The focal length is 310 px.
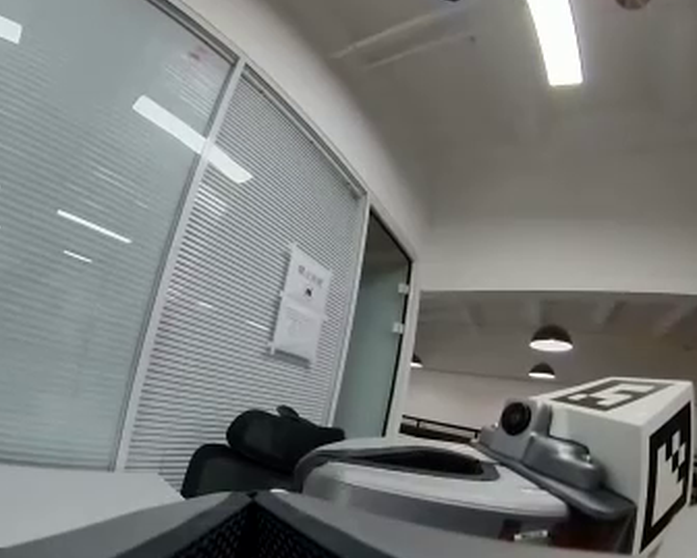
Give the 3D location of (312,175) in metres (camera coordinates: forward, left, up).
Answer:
(1.685, 0.177, 0.559)

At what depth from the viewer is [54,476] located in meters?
0.451

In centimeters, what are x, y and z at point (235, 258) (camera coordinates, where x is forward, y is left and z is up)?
(116.6, 43.0, 9.0)

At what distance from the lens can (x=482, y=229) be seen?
293.9 cm

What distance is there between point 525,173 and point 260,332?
3.006 meters

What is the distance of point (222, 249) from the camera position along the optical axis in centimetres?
111.8

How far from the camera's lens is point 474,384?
5962 millimetres

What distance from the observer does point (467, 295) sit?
2814 mm

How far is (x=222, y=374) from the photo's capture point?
3.482 feet

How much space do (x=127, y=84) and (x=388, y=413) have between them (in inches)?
102.56

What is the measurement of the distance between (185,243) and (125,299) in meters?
0.294

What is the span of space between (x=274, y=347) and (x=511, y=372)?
18.118 feet

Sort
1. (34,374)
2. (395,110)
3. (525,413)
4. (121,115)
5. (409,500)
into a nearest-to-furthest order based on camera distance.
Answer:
(409,500) → (525,413) → (34,374) → (121,115) → (395,110)

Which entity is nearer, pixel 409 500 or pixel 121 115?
pixel 409 500

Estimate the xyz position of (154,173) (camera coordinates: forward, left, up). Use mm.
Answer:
(896, 612, 377)

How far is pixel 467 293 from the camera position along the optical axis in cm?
276.9

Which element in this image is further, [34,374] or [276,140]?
[276,140]

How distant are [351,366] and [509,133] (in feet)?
8.740

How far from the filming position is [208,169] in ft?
3.578

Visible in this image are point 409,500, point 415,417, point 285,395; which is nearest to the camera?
point 409,500

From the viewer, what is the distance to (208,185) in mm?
1083

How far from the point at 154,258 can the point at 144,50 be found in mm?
794

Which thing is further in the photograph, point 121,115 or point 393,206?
point 393,206
